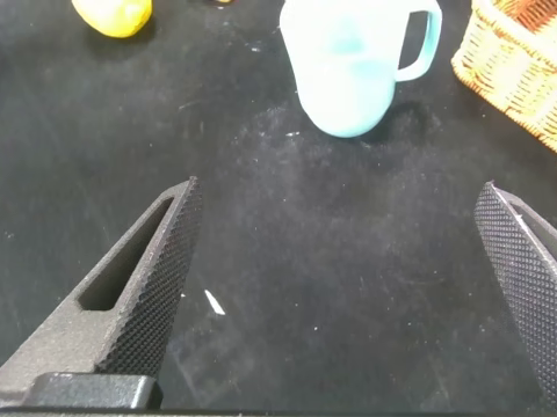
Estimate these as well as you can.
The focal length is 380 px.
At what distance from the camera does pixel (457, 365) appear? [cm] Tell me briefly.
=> 22.7 centimeters, roughly.
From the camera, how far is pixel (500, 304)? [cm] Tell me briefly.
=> Approximately 23.6 centimeters.
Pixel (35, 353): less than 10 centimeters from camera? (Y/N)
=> Y.
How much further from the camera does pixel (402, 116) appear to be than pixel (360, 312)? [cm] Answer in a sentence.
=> It's 5.4 centimeters deeper.
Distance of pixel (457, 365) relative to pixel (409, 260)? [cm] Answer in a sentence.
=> It comes to 7.4 centimeters.
